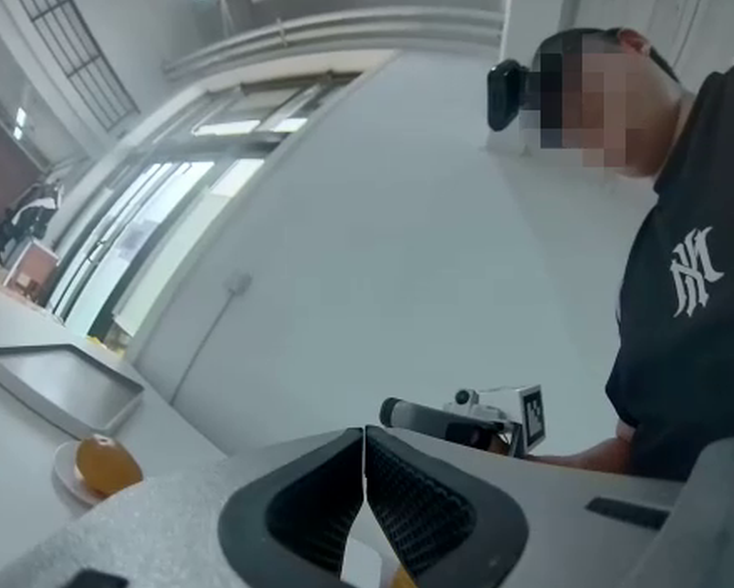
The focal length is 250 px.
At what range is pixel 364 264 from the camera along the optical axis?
958 mm

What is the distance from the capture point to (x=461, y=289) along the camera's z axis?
2.856ft

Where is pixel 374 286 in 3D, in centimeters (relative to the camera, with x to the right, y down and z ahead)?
(2.8, -2.8, 91.1)

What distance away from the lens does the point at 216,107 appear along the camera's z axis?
291.0 centimetres

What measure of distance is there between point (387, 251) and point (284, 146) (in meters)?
1.050

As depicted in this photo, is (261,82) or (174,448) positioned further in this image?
(261,82)

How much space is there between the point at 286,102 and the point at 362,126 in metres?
1.802

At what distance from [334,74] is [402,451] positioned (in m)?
3.854

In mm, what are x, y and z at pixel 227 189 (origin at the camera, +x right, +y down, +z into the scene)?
(-1184, -908, 1900)

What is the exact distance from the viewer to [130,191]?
219.6 centimetres

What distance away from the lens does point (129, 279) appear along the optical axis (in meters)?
1.610

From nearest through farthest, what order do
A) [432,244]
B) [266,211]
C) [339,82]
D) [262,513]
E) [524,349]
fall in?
[262,513]
[524,349]
[432,244]
[266,211]
[339,82]

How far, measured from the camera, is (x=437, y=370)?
757mm

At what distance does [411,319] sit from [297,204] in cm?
77.4

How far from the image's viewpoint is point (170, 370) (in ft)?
2.727

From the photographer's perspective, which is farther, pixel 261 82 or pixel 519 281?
pixel 261 82

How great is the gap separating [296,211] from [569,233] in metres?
1.246

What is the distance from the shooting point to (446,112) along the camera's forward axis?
143.6cm

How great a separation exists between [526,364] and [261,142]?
2511mm

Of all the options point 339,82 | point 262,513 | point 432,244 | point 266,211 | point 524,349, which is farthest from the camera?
point 339,82

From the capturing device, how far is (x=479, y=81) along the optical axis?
1.698 meters

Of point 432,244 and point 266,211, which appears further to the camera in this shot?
point 266,211

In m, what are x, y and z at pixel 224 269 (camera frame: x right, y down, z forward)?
(-0.635, -0.112, 1.025)
